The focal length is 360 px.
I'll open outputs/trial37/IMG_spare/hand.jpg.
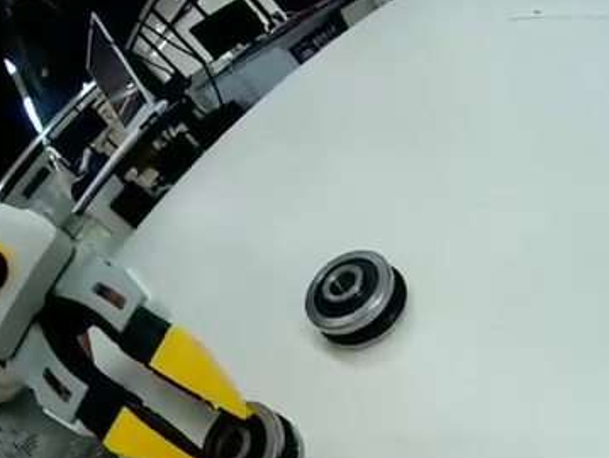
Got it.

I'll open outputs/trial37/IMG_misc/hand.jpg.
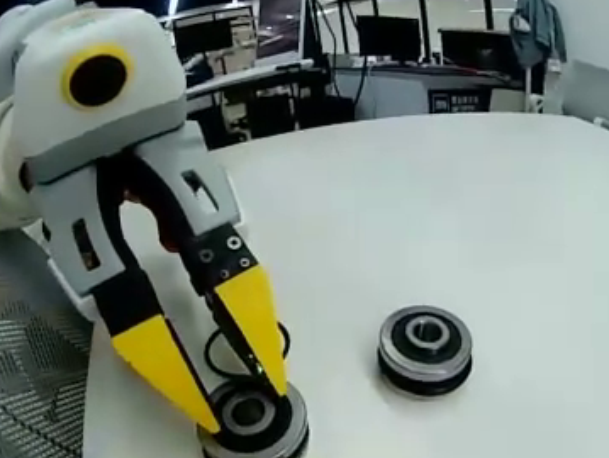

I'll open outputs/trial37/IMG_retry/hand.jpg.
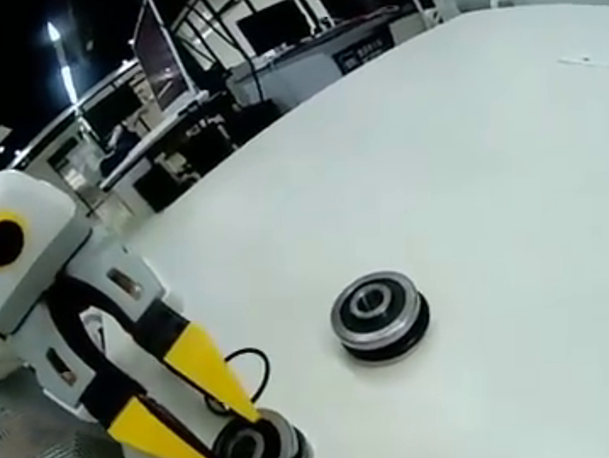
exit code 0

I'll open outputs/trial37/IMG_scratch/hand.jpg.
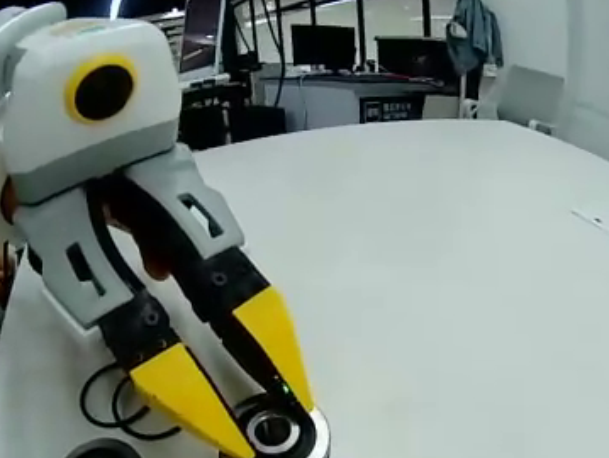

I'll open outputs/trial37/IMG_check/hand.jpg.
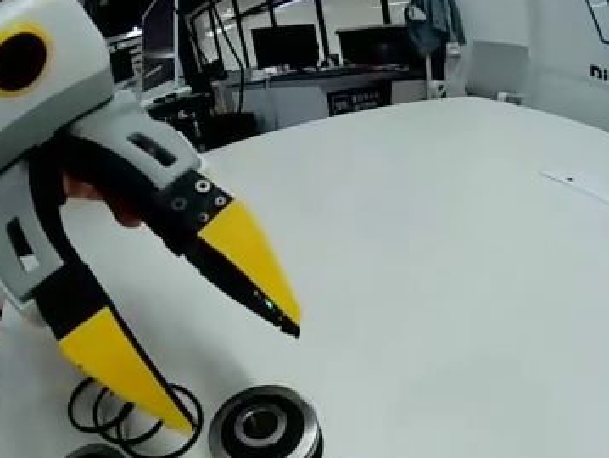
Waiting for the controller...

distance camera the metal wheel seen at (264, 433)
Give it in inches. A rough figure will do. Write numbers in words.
four inches
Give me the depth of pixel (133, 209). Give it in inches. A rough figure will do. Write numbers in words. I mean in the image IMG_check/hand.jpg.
five inches
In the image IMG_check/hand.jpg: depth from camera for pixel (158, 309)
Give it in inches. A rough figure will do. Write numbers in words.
nine inches
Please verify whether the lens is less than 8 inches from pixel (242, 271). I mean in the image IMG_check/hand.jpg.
yes
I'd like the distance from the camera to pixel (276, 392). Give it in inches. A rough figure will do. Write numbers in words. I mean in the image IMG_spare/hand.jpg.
six inches
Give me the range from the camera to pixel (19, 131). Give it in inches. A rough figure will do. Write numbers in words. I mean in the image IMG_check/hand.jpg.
four inches
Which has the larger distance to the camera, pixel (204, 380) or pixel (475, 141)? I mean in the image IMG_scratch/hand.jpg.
pixel (475, 141)
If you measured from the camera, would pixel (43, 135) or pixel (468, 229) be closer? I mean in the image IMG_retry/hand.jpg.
pixel (468, 229)
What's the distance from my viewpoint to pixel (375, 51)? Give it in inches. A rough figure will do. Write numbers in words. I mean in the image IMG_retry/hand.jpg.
seventy-nine inches
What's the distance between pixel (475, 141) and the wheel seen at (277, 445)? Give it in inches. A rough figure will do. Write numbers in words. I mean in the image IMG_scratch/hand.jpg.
twenty-six inches
